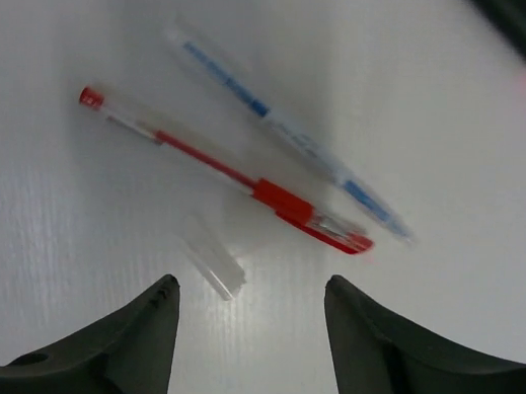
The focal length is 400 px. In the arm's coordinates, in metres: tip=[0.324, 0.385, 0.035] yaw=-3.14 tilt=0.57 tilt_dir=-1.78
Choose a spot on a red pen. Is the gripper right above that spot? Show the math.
Red pen: pixel (323, 226)
Going straight down, the gripper lands at: (239, 243)
Error right in the picture ≈ 0.041 m
Error up in the picture ≈ 0.009 m
Picture right, in the arm's axes = (cos(yaw), sin(yaw)) = (cos(-3.14), sin(-3.14)) = (-1.000, -0.002)
Picture up, in the arm's axes = (-sin(yaw), cos(yaw)) = (0.002, -1.000)
Move = error right × picture right + error up × picture up = 0.041 × (-1.000, -0.002) + 0.009 × (0.002, -1.000) = (-0.041, -0.009) m
Goal = tip + move = (0.324, 0.385) + (-0.041, -0.009) = (0.283, 0.376) m
Length of the move = √((-0.041)² + (-0.009)²) = 0.042 m
Lined up (within 0.02 m)? 0.042 ≥ 0.02, so no
